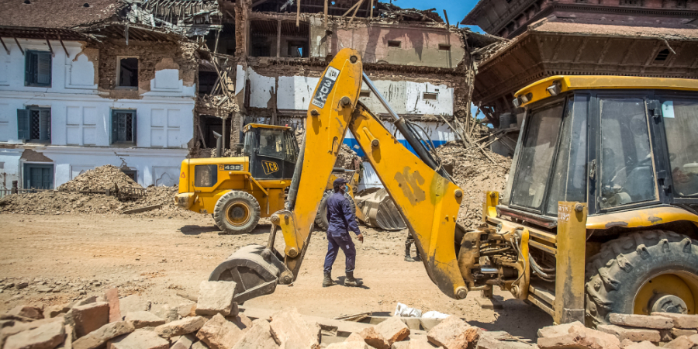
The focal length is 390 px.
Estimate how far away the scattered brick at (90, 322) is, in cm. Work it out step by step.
Edge pixels: (72, 315), (109, 308)
True span ≈ 31.1 cm
Apparent span = √((109 − 72)² + (315 − 308)²) = 38 px
Depth = focal length × true span / apparent span = 390 × 31.1 / 38 = 319.2 cm
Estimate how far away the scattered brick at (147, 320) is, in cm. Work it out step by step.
Edge pixels: (125, 321), (159, 317)
True span ≈ 29.5 cm
Apparent span = √((159 − 125)² + (321 − 317)²) = 34 px
Depth = focal length × true span / apparent span = 390 × 29.5 / 34 = 338.4 cm
